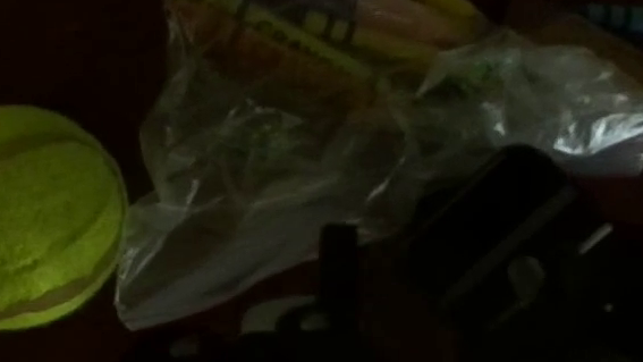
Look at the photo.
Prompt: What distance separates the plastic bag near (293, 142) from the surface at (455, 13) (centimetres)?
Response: 7.2

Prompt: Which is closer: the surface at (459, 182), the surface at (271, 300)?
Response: surface at (459, 182)

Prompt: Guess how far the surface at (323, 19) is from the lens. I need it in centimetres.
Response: 24.7

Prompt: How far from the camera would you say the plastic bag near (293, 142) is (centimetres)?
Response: 22.4

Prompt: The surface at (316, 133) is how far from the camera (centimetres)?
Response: 22.3

